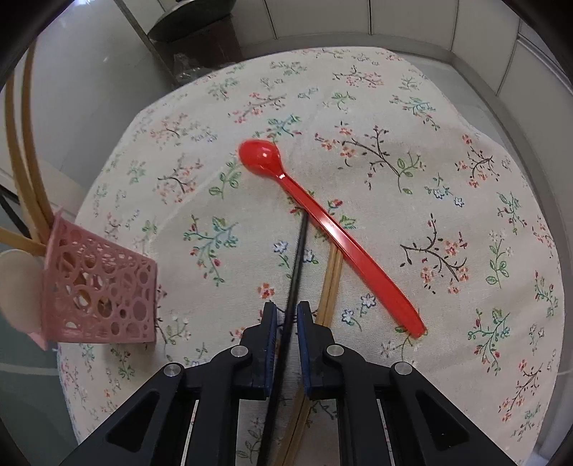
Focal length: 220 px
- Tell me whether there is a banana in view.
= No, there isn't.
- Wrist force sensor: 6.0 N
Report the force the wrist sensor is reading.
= The wrist force sensor reads 6.0 N.
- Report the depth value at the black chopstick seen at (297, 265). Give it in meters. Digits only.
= 0.135
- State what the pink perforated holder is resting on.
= The pink holder is on the floral-patterned surface.
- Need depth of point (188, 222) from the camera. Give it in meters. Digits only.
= 0.160
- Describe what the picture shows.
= A black gripper reaches over a floral-patterned surface with a red spoon and some thin sticks on it, beside a pink perforated holder.
